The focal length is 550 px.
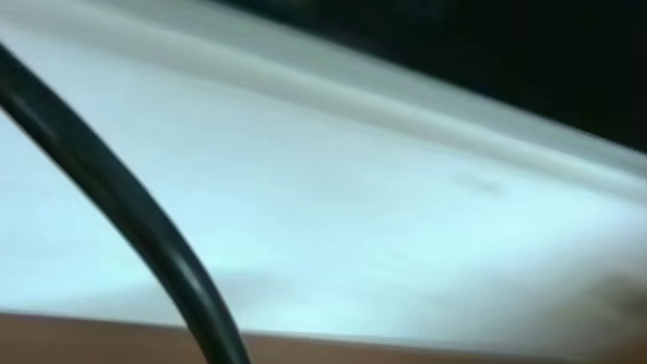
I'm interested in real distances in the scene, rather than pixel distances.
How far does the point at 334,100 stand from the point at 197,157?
0.120m

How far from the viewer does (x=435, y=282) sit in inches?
28.30

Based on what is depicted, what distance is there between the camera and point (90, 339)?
57.7cm

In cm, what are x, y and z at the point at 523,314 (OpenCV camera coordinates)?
(30.1, 20.3, 86.0)

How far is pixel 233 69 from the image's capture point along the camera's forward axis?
0.384 m

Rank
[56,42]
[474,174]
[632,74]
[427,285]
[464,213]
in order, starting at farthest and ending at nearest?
[632,74]
[427,285]
[464,213]
[474,174]
[56,42]

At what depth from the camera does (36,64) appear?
33.7 cm

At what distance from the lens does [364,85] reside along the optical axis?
0.432 m

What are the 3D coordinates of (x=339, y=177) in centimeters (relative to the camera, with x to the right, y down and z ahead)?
(1.3, -0.3, 51.0)

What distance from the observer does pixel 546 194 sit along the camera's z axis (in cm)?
61.8

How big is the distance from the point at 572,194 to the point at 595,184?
2.5 centimetres

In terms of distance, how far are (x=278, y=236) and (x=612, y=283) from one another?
0.560 meters

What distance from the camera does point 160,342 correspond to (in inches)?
24.50

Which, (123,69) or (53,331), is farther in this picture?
(53,331)

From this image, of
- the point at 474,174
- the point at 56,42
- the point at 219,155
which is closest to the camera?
the point at 56,42

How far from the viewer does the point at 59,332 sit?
0.562 m

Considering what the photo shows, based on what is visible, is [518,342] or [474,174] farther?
[518,342]

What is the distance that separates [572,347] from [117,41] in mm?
964

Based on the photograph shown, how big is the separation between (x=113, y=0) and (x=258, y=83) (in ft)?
0.376

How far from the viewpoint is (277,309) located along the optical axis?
0.677 m

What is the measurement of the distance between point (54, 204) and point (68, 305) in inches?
6.84

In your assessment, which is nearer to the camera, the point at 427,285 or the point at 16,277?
the point at 16,277

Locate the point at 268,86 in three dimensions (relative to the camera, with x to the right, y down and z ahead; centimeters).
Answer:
(-4.1, -6.9, 40.5)
